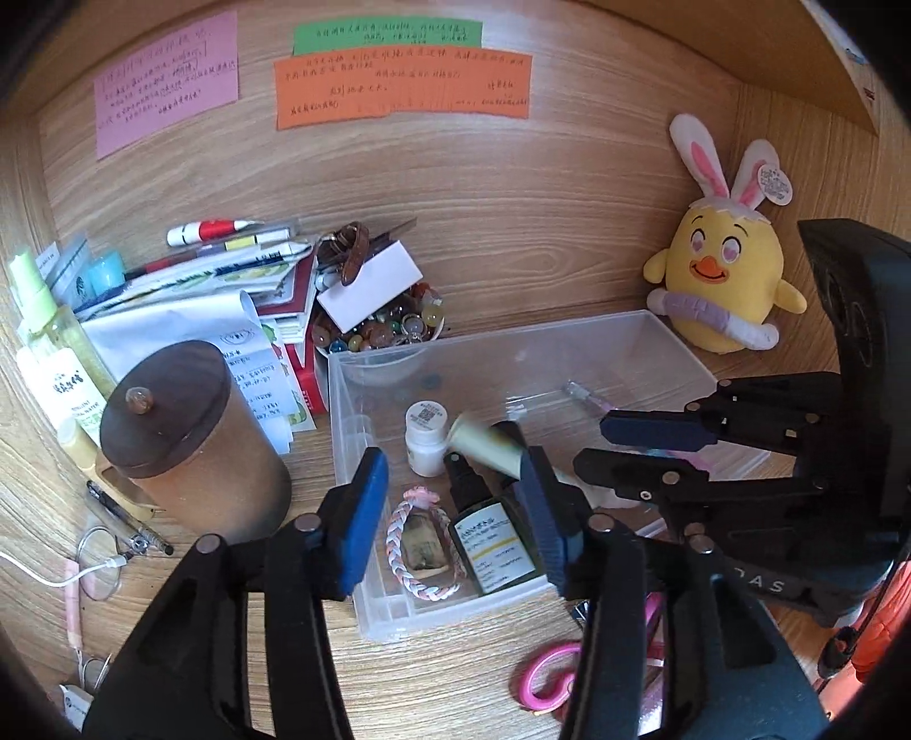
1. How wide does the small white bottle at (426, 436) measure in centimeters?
2.5
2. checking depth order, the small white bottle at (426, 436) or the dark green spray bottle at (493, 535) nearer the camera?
dark green spray bottle
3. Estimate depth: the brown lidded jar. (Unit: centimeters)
11.5
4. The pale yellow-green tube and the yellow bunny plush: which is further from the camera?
yellow bunny plush
